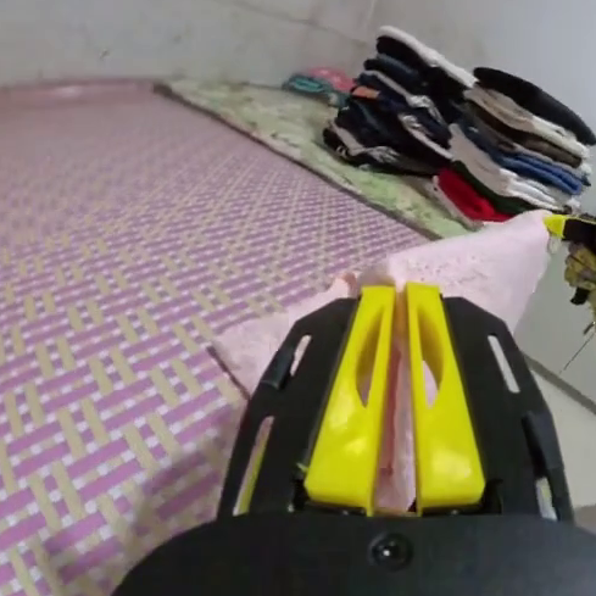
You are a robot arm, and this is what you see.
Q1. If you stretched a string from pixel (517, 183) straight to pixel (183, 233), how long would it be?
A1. 0.71 m

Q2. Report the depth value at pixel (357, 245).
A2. 0.68 m

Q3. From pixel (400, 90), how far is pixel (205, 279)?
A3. 0.74 m

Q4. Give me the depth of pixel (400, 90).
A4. 0.83 m

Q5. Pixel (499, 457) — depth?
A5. 0.06 m

